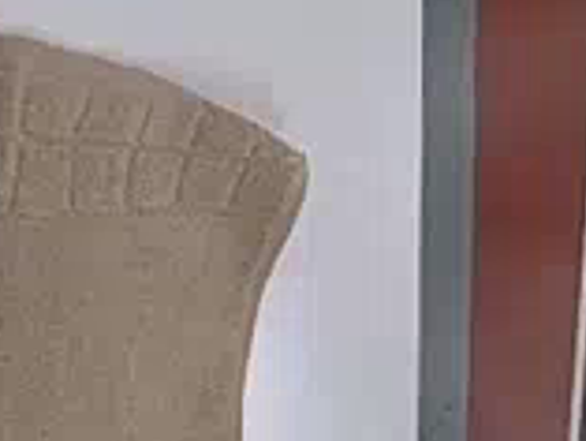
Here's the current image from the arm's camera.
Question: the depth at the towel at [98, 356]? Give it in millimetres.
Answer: Approximately 371 mm.

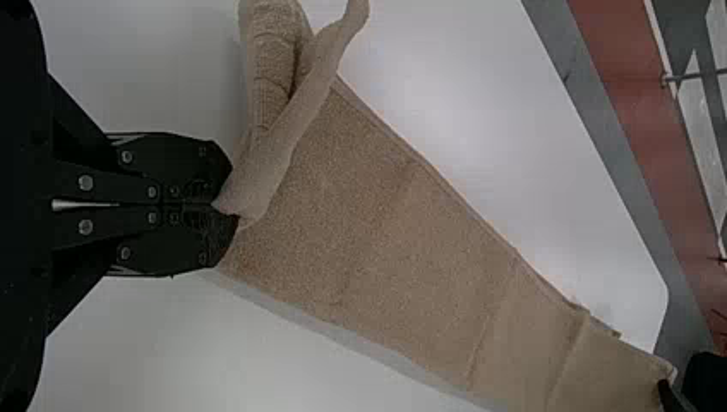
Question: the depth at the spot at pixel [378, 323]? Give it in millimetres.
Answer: Approximately 349 mm.

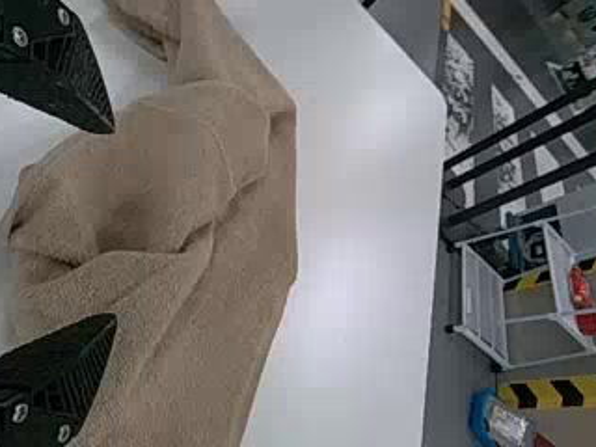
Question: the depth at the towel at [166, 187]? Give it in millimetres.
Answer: Approximately 301 mm.

